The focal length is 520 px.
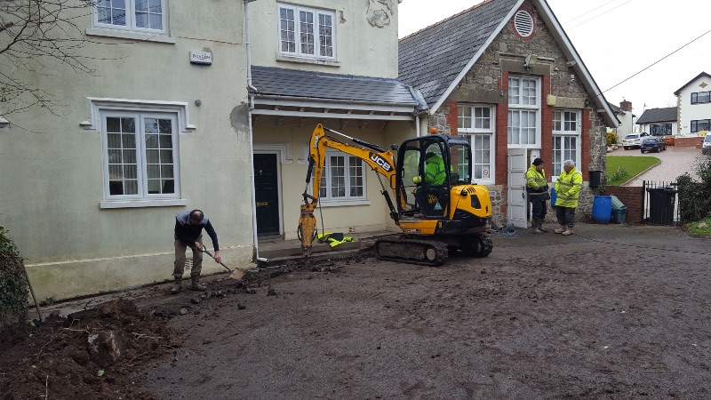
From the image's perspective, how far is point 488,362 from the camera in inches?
200

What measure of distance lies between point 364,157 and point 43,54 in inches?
228

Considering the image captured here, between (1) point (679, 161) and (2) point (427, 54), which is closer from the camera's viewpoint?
(2) point (427, 54)

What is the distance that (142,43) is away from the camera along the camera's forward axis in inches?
353

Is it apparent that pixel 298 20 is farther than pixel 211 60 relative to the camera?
Yes

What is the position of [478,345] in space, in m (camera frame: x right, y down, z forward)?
(1.32, 1.56, 5.55)

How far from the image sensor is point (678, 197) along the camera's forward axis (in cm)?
1466

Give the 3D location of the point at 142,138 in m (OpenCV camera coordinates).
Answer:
(-3.74, -1.08, 9.10)

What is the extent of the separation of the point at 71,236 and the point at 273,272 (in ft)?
11.0

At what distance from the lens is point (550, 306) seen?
694 cm

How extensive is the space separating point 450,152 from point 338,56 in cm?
507

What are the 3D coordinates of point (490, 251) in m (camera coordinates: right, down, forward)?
(2.74, 1.04, 10.55)

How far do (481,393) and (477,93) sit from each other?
423 inches

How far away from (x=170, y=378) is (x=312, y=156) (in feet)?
18.9

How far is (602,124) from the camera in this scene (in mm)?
16547

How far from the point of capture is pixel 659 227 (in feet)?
47.8

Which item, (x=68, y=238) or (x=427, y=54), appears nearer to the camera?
(x=68, y=238)

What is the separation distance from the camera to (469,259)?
10500 millimetres

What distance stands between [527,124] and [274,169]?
7586mm

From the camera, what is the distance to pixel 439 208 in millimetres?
10000

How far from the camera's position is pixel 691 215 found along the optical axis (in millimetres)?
14406

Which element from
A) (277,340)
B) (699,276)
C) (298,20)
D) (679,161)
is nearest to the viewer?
(277,340)

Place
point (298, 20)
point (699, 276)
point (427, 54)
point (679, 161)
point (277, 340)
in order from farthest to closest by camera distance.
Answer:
point (679, 161), point (427, 54), point (298, 20), point (699, 276), point (277, 340)
